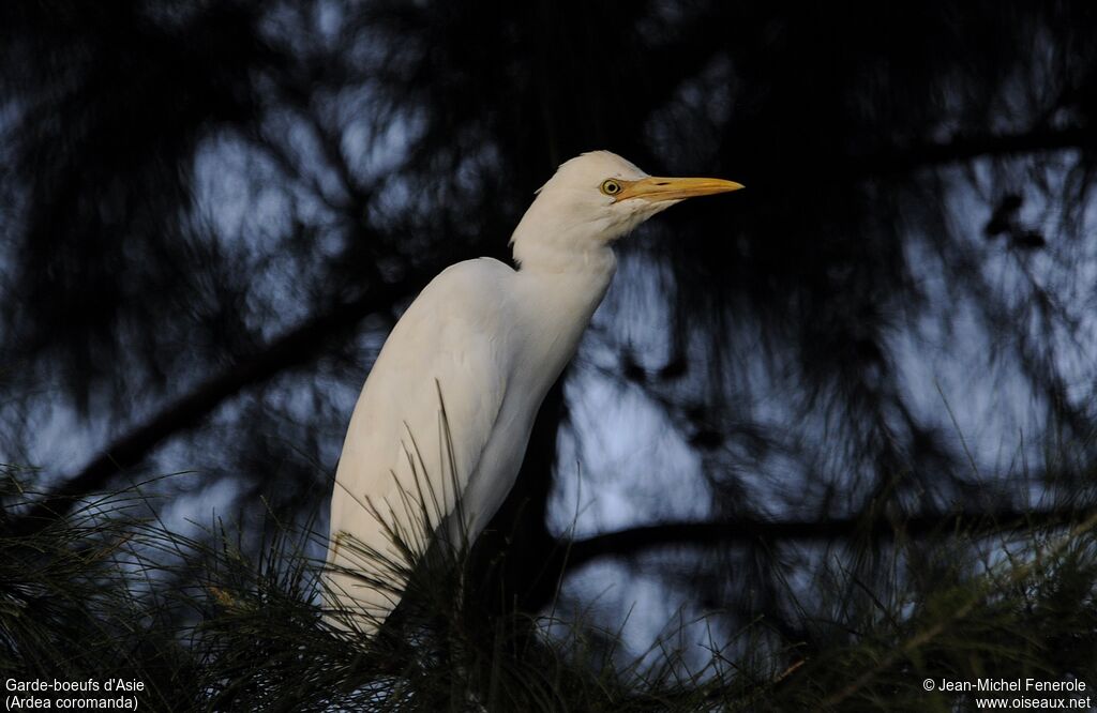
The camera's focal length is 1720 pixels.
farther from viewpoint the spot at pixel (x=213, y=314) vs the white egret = the spot at pixel (x=213, y=314)
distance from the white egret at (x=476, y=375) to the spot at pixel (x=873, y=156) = 32 centimetres
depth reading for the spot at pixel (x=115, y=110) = 116 centimetres
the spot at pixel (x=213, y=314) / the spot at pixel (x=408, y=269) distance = 14 centimetres
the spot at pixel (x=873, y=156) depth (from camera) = 115 centimetres
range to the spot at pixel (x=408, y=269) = 121 centimetres
